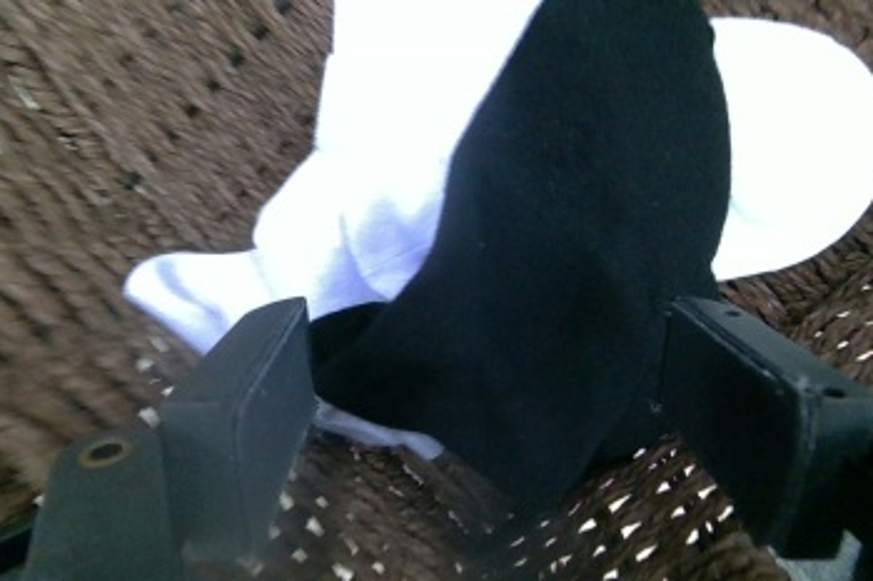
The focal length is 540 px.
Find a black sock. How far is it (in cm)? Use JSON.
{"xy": [502, 362], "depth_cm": 14.7}
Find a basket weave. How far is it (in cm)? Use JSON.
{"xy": [113, 115], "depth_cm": 17.5}
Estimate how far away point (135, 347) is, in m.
0.133
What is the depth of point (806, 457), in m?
0.066
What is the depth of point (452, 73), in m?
0.151
